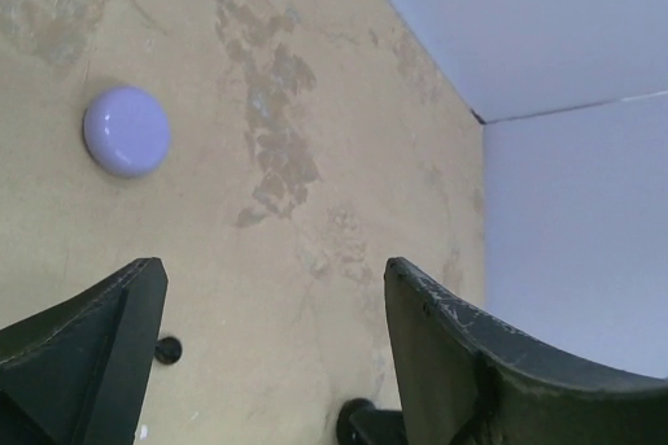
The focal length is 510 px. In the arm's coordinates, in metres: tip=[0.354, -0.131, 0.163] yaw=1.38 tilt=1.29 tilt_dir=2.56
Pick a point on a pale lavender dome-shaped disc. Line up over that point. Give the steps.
Pale lavender dome-shaped disc: at (126, 122)
Spot straight below the gripper: (23, 287)
Gap right in the image ≈ 0.030 m
Gap up in the image ≈ 0.086 m
Image right, in the arm's axes = (cos(yaw), sin(yaw)) = (cos(1.38), sin(1.38)) = (0.190, 0.982)
Image up, in the arm's axes = (-sin(yaw), cos(yaw)) = (-0.982, 0.190)
Move = gap right × image right + gap up × image up = 0.030 × (0.190, 0.982) + 0.086 × (-0.982, 0.190) = (-0.079, 0.046) m
Target = tip + move = (0.354, -0.131) + (-0.079, 0.046) = (0.275, -0.085) m
Length of the move = √((-0.079)² + 0.046²) = 0.091 m
Lined up to begin with (within 0.02 m)? 0.091 ≥ 0.02, so no
